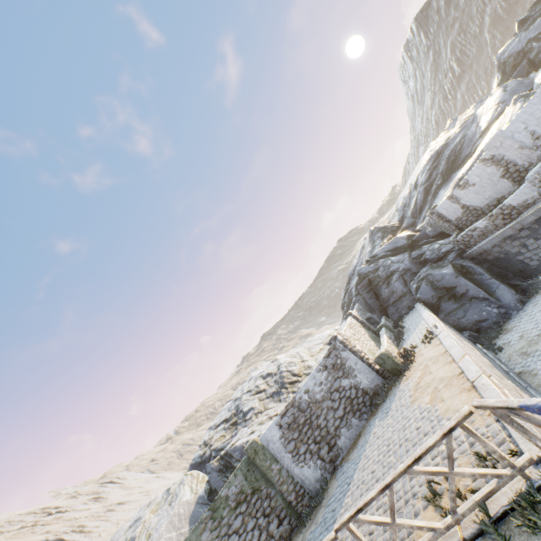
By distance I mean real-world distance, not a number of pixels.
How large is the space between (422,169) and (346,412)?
2659 cm

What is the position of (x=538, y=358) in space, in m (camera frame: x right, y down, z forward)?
(10.52, 3.46, 10.60)

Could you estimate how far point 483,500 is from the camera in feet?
13.8

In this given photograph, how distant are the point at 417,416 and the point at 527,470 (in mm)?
4342

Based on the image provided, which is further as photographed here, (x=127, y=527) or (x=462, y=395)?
(x=127, y=527)

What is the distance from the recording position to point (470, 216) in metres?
15.8

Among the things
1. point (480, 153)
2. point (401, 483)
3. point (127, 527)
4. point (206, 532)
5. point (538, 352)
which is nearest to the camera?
point (401, 483)

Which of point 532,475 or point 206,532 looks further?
point 206,532

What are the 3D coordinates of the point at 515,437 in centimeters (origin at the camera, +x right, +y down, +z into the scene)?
(414, 282, 457)

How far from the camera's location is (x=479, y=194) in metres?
14.3

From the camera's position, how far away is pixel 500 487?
411 centimetres

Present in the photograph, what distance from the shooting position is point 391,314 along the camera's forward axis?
21000 millimetres

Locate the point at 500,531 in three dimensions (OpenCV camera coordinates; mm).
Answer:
(3318, 3770, 3910)

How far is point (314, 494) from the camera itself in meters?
10.5

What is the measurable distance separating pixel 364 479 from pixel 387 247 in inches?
674

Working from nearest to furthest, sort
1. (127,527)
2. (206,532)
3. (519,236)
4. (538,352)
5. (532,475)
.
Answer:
(532,475), (206,532), (538,352), (519,236), (127,527)

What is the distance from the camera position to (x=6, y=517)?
5038cm

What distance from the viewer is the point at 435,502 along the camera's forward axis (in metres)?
5.28

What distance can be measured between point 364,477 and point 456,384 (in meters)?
4.05

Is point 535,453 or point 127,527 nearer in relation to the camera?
point 535,453

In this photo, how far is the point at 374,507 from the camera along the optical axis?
6.90 metres

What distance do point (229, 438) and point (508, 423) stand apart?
57.7 feet

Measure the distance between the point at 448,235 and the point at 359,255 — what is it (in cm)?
1192
